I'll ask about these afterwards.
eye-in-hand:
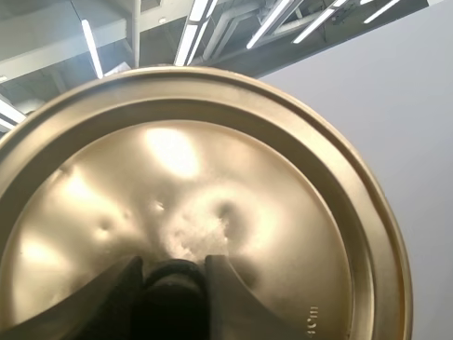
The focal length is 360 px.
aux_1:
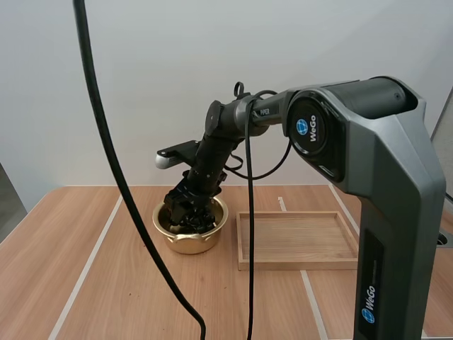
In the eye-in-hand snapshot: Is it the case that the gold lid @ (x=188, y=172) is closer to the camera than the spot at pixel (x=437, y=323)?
yes
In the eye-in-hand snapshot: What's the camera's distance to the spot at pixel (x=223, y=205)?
152 mm
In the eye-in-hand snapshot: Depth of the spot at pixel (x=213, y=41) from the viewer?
4733 mm
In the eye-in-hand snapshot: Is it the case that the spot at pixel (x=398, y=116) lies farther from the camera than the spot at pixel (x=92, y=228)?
yes
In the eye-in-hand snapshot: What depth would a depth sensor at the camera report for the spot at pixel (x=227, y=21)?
4344 mm
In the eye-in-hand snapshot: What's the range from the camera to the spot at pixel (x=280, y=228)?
152 mm
